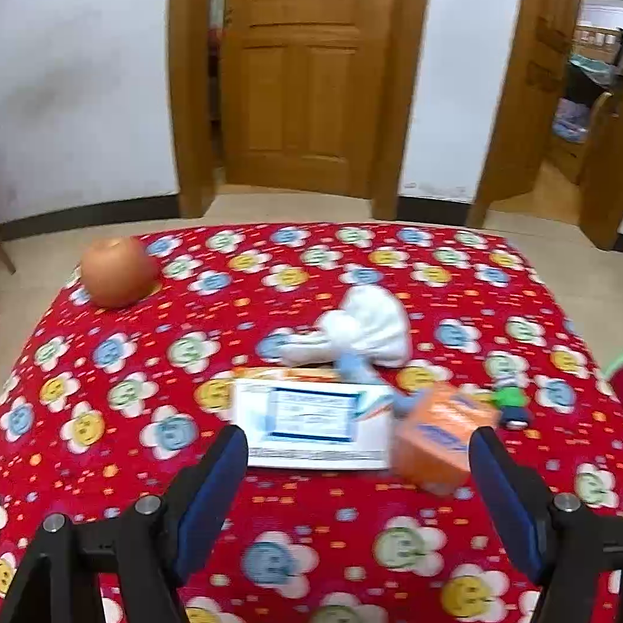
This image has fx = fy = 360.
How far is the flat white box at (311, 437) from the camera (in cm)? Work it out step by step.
Real size ≈ 5.1 cm
Edge pixels: (309, 470), (315, 381)
Size in the image = √((315 - 309)² + (470 - 381)²) = 89 px
Depth = focal length · real size / size in the image = 360 · 5.1 / 89 = 20.6 cm
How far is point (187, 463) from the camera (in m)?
0.198
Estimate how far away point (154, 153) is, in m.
1.228
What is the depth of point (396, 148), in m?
1.350
